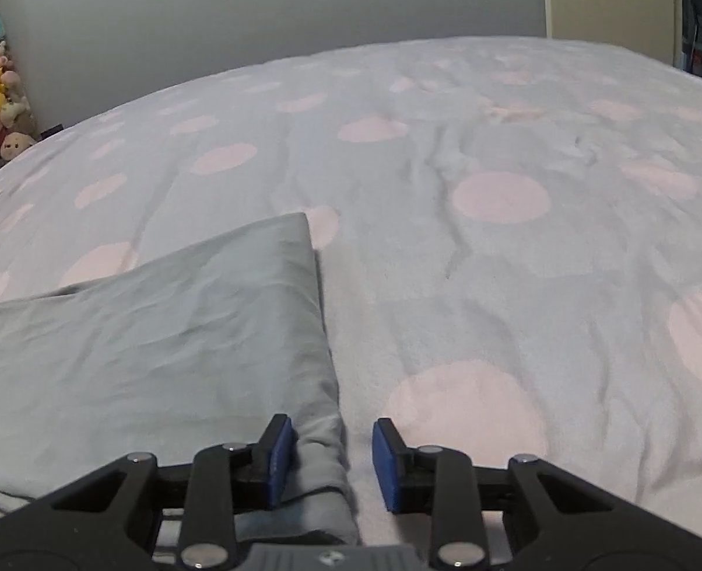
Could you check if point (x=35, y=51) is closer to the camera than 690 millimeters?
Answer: no
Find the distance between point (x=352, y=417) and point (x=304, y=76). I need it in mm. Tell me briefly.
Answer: Somewhere around 671 millimeters.
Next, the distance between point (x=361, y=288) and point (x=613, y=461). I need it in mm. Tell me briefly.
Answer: Close to 148 millimeters.
